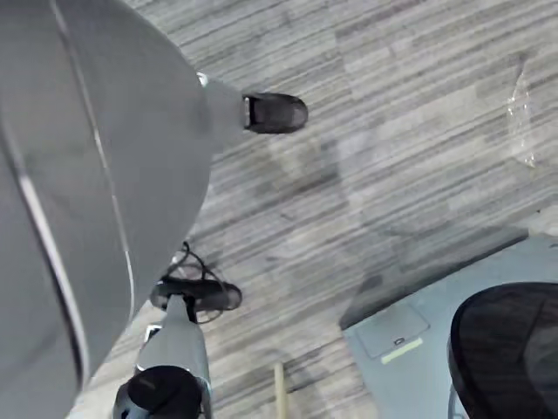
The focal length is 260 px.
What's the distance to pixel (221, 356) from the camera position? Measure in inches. About 28.4 in.
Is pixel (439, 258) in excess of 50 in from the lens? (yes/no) No.
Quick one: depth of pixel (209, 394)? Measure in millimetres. About 372 mm.
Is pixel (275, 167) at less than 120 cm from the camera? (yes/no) Yes.
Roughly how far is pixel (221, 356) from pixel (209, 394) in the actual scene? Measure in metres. About 0.380 m.
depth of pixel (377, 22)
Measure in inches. About 22.8 in.
